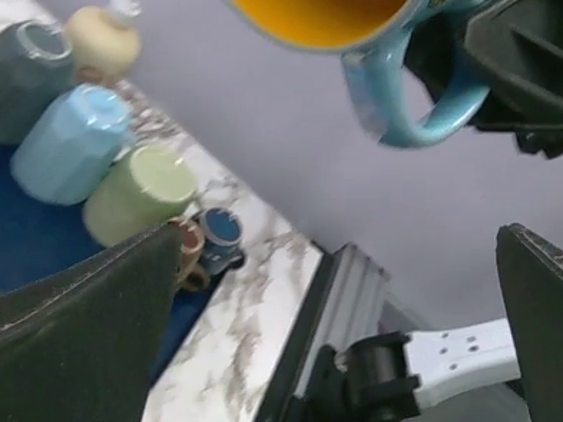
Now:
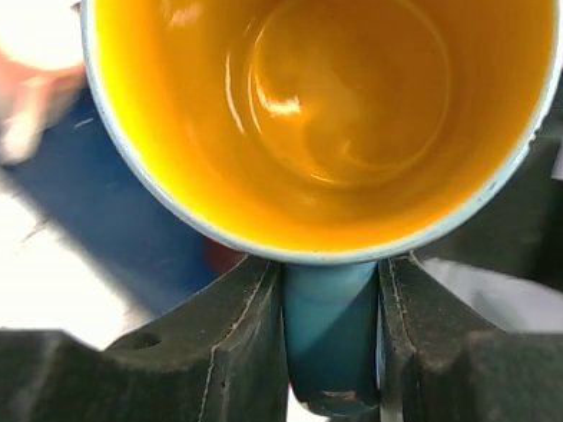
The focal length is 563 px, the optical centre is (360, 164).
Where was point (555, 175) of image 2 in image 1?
hidden
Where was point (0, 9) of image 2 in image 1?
out of view
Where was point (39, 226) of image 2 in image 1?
out of view
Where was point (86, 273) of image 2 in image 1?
out of view
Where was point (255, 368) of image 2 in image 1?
on the gripper
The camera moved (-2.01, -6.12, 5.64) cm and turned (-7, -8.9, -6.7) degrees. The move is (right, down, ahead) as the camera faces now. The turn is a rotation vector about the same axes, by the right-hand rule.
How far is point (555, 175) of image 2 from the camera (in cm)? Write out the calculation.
Same point in image 1: hidden, so can't triangulate
Depth by eye ≈ 24.5 cm
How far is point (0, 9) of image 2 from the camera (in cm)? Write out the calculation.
Same point in image 1: out of view, so can't triangulate
Depth by eye ≈ 41.1 cm
